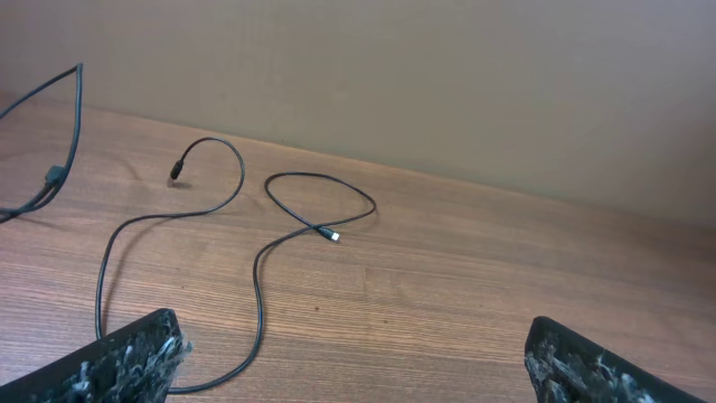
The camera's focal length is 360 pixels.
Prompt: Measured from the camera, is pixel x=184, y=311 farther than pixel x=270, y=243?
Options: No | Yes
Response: No

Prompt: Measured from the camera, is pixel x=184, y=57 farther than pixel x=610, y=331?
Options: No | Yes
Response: Yes

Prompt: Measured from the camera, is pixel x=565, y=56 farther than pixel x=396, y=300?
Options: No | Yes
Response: Yes

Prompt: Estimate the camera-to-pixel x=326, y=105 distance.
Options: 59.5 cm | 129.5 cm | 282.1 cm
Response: 59.5 cm

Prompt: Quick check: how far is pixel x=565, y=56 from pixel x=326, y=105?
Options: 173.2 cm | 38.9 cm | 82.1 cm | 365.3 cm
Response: 38.9 cm

